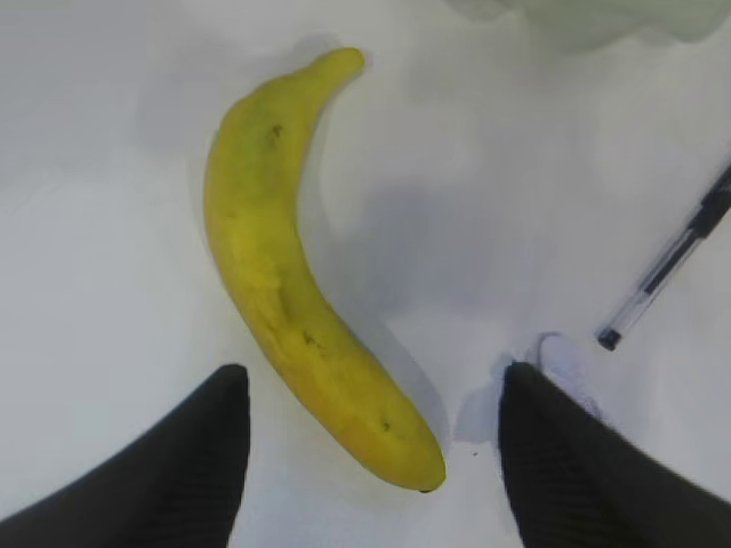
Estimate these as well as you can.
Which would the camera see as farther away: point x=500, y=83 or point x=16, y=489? point x=500, y=83
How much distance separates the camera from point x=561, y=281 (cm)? about 28.8 cm
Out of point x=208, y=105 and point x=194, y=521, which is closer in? point x=194, y=521
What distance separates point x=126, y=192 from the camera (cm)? about 22.9 cm
